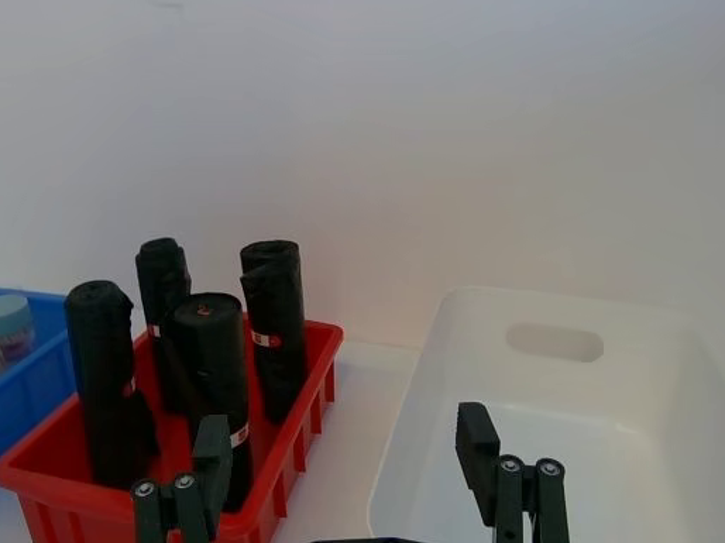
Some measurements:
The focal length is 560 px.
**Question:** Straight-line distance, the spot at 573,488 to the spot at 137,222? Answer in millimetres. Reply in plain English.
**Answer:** Close to 525 mm.

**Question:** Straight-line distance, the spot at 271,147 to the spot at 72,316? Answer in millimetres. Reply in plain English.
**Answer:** Close to 283 mm.

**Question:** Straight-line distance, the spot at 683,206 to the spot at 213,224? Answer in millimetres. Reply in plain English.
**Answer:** Close to 464 mm.

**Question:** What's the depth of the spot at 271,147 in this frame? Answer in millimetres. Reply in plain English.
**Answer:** Roughly 565 mm from the viewpoint.

